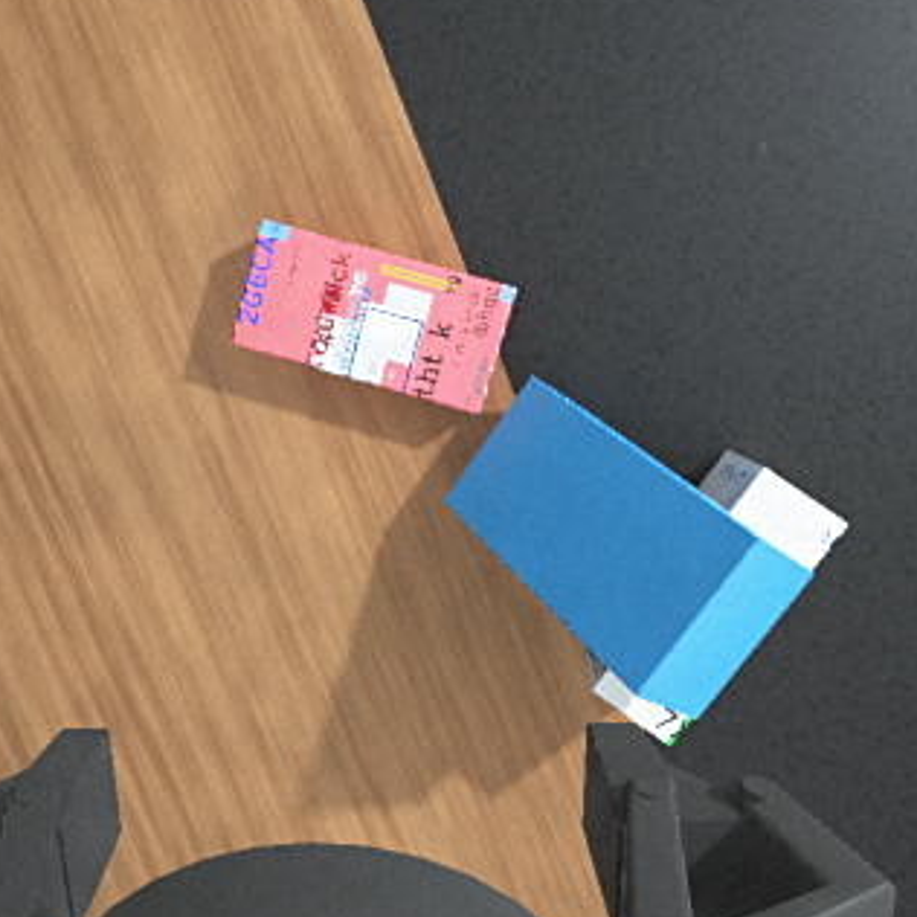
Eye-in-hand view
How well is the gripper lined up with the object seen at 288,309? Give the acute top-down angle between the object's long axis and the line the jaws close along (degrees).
17°
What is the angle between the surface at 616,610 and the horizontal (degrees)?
48°
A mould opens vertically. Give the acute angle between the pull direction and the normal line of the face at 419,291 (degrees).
0°
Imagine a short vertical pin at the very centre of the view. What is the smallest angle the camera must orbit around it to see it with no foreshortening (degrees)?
83°
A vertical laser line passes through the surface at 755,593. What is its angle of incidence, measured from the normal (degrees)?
42°
